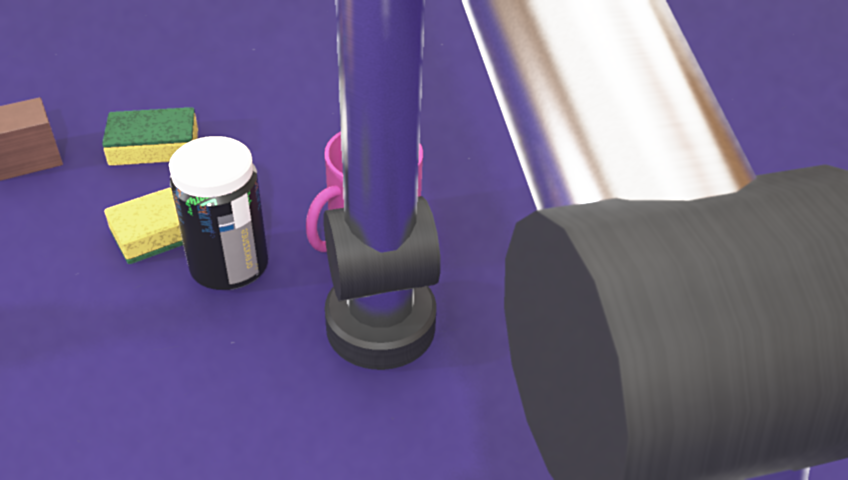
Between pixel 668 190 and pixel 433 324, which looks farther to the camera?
pixel 433 324

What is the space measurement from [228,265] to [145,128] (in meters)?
0.248

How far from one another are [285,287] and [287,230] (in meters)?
0.079

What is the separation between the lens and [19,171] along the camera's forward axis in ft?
2.914

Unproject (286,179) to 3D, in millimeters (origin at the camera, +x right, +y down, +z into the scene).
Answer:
(-148, -65, 903)

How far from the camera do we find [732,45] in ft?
3.749

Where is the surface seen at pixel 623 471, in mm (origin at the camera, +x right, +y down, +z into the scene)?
(42, 48, 175)

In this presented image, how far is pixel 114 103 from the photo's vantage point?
0.995m

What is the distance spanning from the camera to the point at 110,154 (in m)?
0.898

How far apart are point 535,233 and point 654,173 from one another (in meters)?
0.032

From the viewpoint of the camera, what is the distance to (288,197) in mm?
882

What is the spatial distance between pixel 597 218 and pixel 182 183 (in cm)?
56.2

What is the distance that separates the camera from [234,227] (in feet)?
2.388

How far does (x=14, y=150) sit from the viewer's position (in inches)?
34.28

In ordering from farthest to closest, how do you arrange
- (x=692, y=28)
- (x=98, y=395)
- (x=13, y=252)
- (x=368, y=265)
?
(x=692, y=28) > (x=13, y=252) > (x=98, y=395) > (x=368, y=265)

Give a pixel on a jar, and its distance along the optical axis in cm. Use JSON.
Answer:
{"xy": [219, 212], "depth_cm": 71.0}

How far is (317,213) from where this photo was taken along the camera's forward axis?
74.7cm

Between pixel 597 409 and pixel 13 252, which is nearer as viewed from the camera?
pixel 597 409
